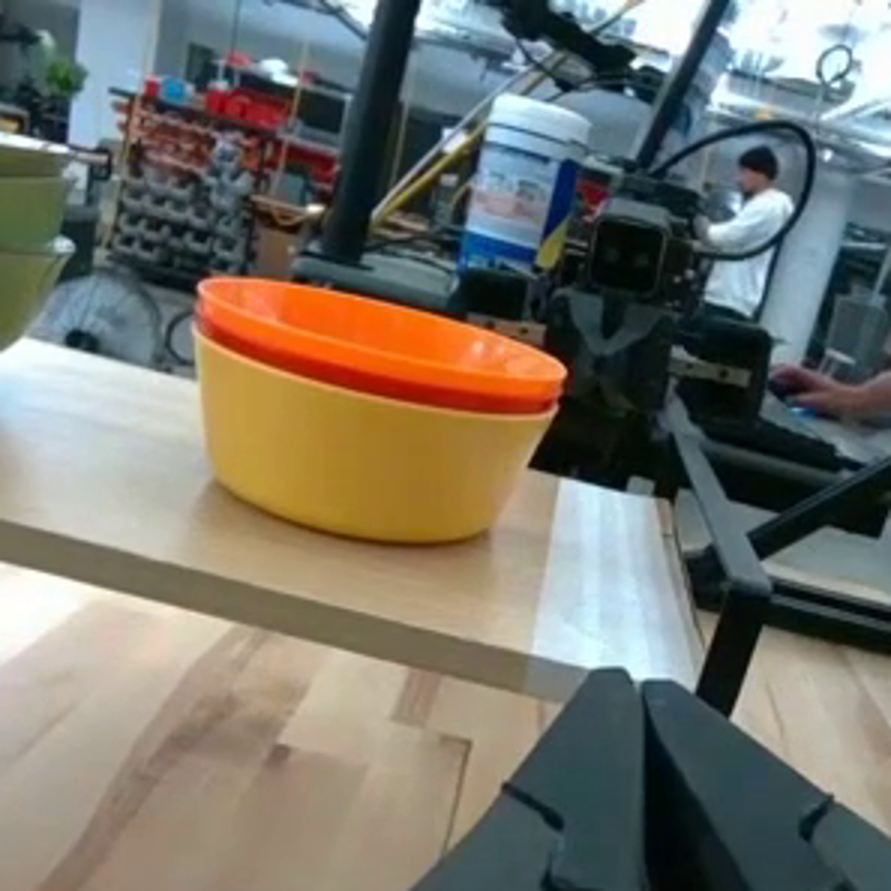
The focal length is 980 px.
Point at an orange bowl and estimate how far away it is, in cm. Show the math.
Location: (322, 343)
Edges: (200, 307), (560, 390)
Size in pixels = √((560 - 200)² + (390 - 307)²) = 369 px
Real size ≈ 10.6 cm
Depth = focal length · real size / size in pixels = 980 · 10.6 / 369 = 28.2 cm
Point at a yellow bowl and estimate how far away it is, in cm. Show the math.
Location: (367, 466)
Edges: (205, 420), (513, 486)
Size in pixels = √((513 - 205)² + (486 - 420)²) = 315 px
Real size ≈ 9.4 cm
Depth = focal length · real size / size in pixels = 980 · 9.4 / 315 = 29.2 cm
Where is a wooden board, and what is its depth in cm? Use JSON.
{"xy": [34, 469], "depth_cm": 28.0}
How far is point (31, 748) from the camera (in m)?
0.378
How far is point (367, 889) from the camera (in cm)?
35.5
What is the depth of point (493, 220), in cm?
111.6
